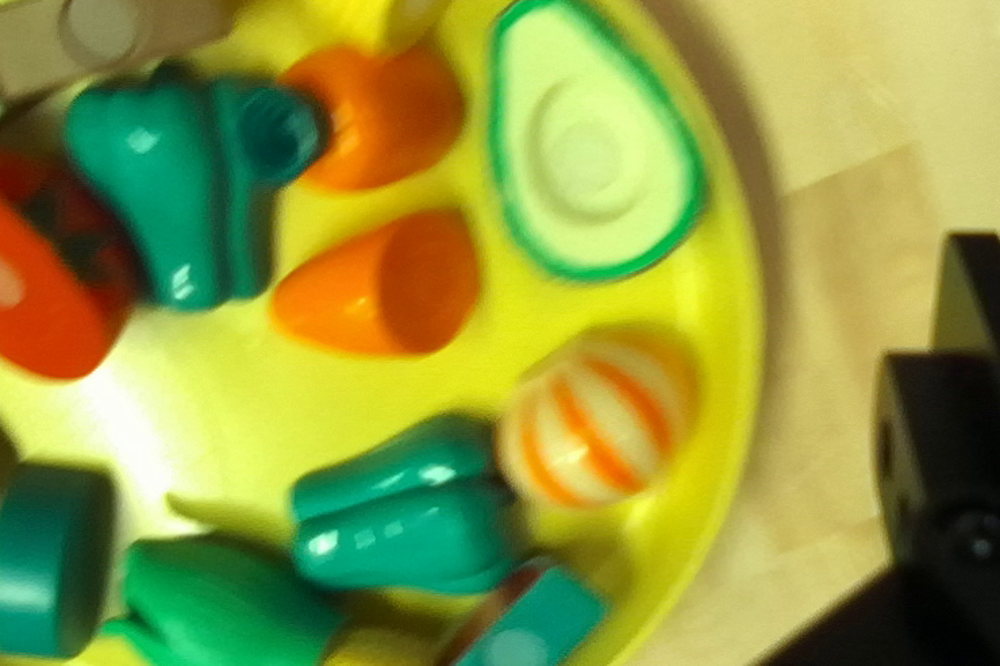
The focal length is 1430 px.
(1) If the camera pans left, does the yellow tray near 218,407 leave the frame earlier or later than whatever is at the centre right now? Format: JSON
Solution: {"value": "later"}
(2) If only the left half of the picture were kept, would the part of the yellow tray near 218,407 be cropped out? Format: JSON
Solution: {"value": "no"}
